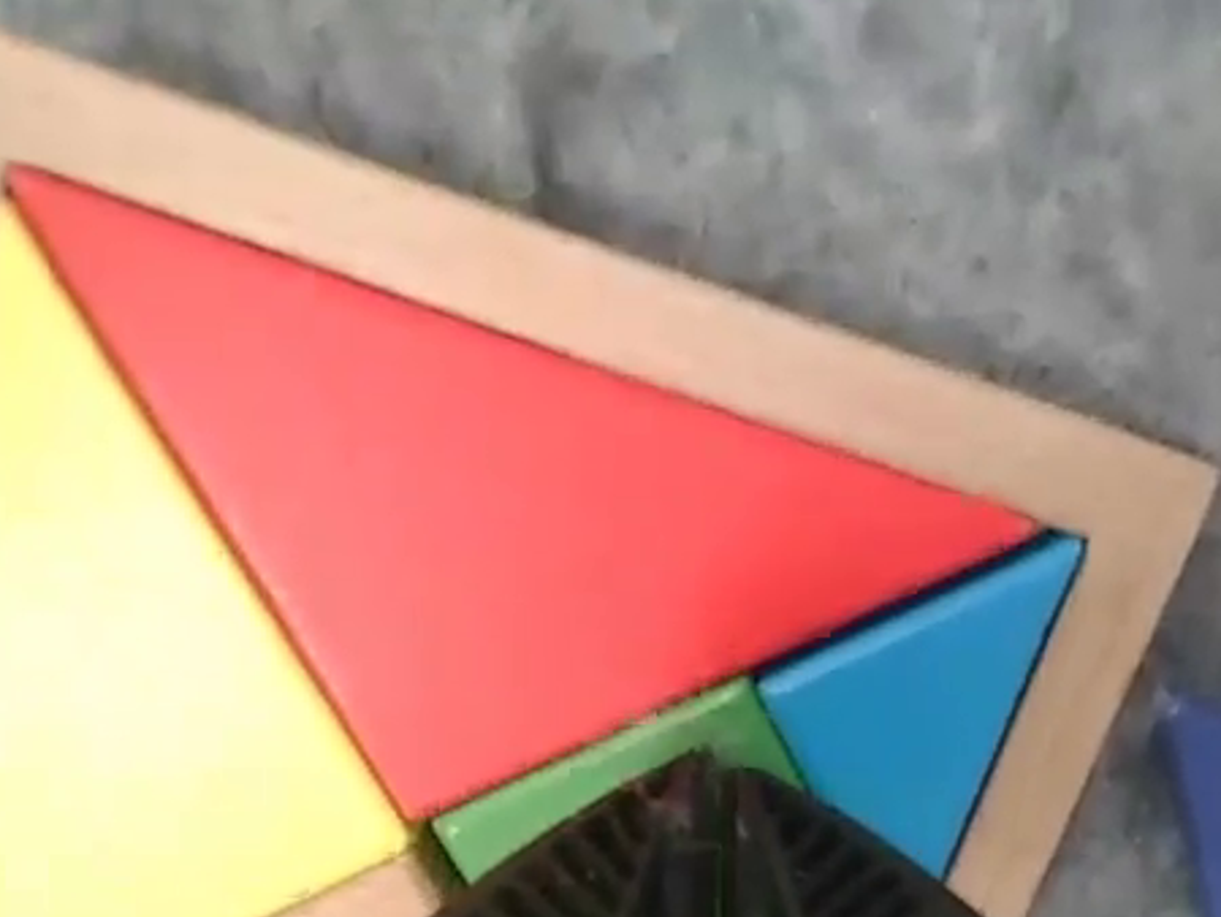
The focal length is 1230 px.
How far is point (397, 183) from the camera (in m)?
0.11
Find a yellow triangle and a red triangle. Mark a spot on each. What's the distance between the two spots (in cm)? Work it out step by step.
Yellow triangle: pixel (145, 782), depth ~ 12.1 cm
Red triangle: pixel (511, 546), depth ~ 11.6 cm
Difference in the image plane ~ 4.3 cm
Depth difference = 12.1 - 11.6 = 0.5 cm
Total distance = sqrt(difference in the image plane**2 + depth difference**2) = sqrt(4.3**2 + 0.5**2) = 4.3 cm
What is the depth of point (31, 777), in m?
0.12
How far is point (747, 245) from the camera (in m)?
0.12
